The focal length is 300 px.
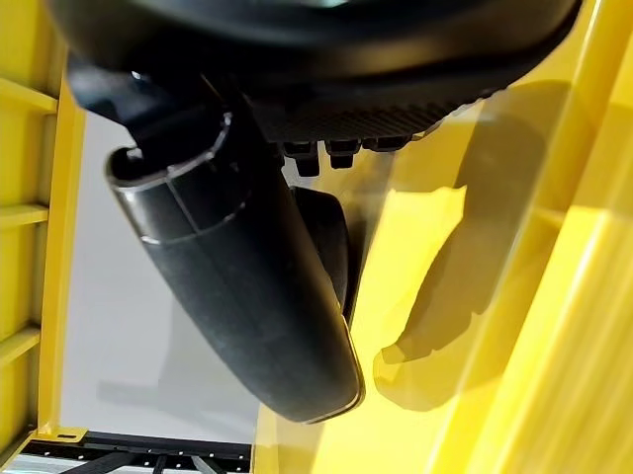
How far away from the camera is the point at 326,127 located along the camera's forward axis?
0.068 m

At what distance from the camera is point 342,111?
0.060 metres

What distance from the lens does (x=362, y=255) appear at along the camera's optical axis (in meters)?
0.175

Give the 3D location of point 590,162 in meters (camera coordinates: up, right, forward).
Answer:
(0.020, 0.066, 0.071)

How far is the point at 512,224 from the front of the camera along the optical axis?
0.081 meters

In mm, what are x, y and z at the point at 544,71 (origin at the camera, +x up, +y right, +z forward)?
(47, 61, 78)

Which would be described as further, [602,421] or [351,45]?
[602,421]

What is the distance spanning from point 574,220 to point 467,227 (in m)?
0.029

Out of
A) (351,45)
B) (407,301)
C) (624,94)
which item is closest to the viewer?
(351,45)

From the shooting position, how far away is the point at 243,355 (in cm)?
7.1

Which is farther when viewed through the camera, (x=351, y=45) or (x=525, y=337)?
(x=525, y=337)

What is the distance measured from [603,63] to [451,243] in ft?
0.194

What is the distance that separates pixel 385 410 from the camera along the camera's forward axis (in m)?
0.128

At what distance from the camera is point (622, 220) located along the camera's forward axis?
0.069 m

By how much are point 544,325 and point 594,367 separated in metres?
0.018

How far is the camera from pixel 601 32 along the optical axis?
6.9cm

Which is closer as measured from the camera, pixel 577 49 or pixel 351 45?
pixel 351 45

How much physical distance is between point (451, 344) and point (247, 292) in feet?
0.231

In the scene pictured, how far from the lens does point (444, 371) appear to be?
9.6cm

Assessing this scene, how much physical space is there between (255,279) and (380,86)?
44mm

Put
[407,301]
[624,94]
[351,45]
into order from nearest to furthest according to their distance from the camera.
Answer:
[351,45] → [624,94] → [407,301]

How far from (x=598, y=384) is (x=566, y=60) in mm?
84

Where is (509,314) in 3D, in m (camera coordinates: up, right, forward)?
(-0.018, 0.052, 0.080)
